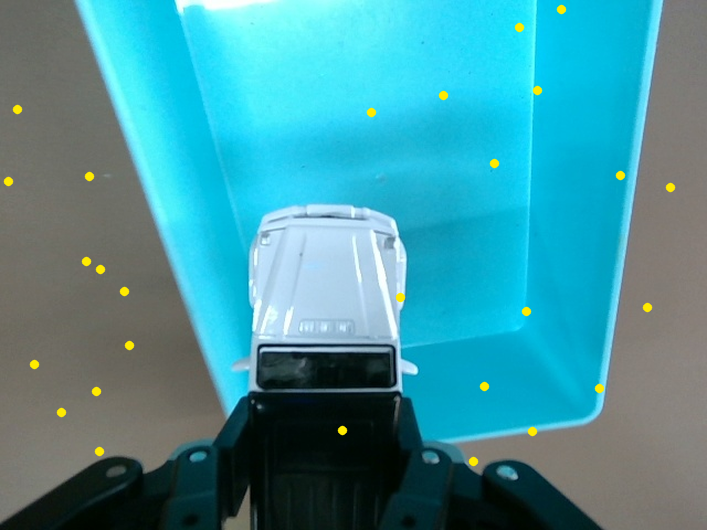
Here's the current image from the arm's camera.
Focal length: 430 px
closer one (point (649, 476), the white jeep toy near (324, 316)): the white jeep toy near (324, 316)
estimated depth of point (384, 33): 0.27 m
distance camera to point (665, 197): 0.33 m
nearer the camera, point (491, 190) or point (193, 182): point (193, 182)
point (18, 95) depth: 0.27 m
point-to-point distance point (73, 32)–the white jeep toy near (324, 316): 0.26 m
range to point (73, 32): 0.26 m
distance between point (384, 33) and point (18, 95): 0.24 m
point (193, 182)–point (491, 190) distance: 0.21 m
